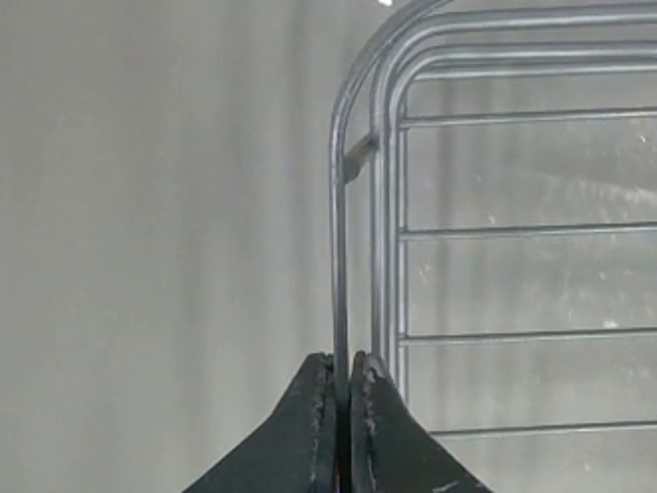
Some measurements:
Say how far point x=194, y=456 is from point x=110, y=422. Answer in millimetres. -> 30 mm
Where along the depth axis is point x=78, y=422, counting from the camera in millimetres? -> 258 mm
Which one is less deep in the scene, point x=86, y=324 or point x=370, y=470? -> Point x=370, y=470
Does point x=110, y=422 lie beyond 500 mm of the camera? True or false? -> False
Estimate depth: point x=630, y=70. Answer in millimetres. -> 218 mm
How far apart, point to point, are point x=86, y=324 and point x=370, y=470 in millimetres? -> 179 mm
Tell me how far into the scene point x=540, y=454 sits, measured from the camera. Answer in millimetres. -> 254 mm
